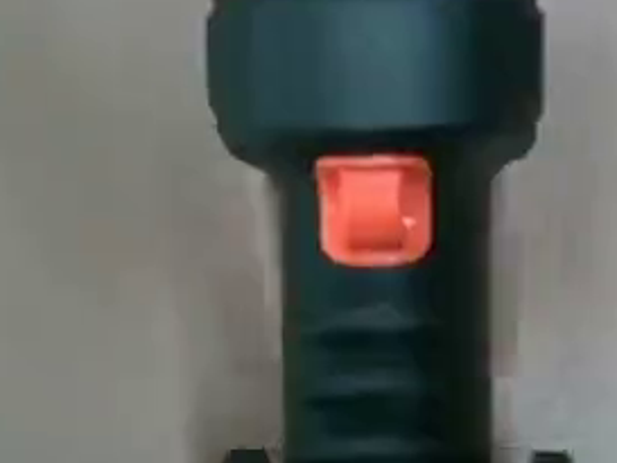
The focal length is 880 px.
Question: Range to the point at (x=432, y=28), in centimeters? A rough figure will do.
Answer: 11

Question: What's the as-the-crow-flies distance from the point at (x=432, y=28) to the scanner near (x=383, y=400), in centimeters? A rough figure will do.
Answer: 5

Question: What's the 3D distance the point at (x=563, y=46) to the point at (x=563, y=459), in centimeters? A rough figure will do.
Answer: 8

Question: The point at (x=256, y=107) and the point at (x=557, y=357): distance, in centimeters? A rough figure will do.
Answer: 10

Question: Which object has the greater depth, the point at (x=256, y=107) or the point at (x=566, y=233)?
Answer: point at (x=566, y=233)

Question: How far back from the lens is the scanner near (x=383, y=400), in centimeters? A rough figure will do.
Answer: 12

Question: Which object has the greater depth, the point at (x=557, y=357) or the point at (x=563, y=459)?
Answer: point at (x=557, y=357)

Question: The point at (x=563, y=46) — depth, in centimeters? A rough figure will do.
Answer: 17

